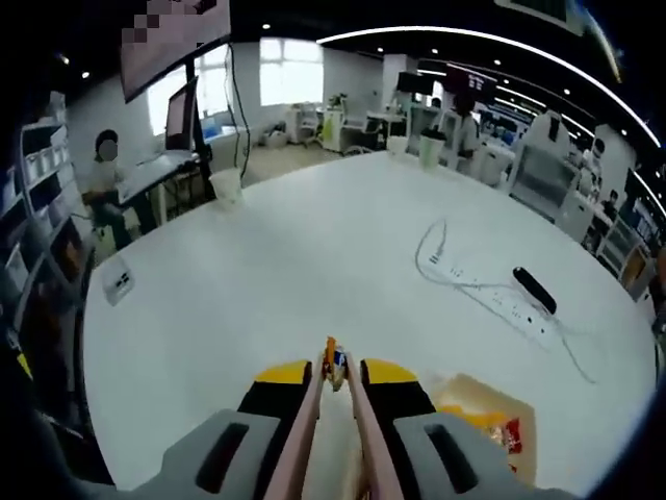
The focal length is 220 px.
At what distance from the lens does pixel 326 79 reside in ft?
13.058

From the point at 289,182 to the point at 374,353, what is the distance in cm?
48.3

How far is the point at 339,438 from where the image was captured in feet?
0.494

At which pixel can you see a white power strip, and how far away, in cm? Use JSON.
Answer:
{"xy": [484, 297], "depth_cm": 27.4}

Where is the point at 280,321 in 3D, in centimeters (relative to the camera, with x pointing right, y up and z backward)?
(-6.7, -7.5, -24.8)

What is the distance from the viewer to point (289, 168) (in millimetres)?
2929

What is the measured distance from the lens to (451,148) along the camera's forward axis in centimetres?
135.6

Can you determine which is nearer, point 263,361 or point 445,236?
point 263,361

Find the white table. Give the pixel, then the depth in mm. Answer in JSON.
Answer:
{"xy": [312, 261], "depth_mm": 326}

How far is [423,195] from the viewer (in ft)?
1.713

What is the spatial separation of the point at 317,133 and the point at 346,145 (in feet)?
2.398

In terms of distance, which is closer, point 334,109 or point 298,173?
point 298,173

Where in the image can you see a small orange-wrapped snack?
[331, 361]

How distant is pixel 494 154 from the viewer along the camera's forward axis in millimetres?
1699

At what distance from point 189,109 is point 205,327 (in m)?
0.578

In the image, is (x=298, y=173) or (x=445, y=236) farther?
(x=298, y=173)

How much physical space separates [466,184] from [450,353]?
63.4 centimetres

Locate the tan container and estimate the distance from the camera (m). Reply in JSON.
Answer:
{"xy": [489, 416], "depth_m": 0.135}

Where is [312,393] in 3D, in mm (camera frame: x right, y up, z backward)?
(-9, -52, -73)

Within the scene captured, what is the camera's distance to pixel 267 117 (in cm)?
387.0

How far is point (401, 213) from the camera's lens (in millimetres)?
446
